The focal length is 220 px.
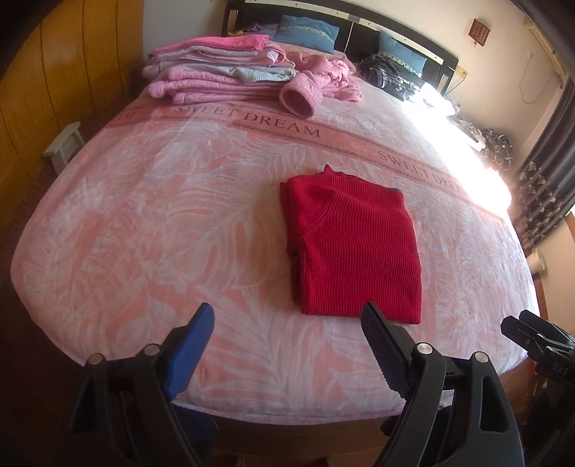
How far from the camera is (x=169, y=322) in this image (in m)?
0.24

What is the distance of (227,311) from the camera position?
26.6 centimetres

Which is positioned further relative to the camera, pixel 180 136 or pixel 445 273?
pixel 180 136

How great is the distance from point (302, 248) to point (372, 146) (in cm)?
45.1

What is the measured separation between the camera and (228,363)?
0.759ft

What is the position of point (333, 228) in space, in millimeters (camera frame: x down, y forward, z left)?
(-23, 314, -67)

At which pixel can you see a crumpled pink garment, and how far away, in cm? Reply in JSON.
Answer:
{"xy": [323, 79], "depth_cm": 67.7}

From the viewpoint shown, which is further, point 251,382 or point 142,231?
point 142,231

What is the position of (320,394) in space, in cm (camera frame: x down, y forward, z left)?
(18.9, 23.0, -4.2)

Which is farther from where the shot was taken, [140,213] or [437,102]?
[437,102]

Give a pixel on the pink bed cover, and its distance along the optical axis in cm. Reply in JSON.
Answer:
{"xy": [143, 223], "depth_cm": 29.9}

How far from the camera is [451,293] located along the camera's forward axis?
34.7 centimetres

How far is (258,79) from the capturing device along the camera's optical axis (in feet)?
1.59

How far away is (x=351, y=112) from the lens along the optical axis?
0.66 metres

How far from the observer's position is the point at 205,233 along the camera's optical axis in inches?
12.38

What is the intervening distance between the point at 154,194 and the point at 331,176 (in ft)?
1.07

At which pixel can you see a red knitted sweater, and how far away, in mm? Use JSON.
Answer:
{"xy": [350, 247], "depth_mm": 302}

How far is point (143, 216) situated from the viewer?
0.30m

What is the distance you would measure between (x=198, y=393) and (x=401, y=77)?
1696 mm

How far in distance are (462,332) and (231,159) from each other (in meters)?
0.58
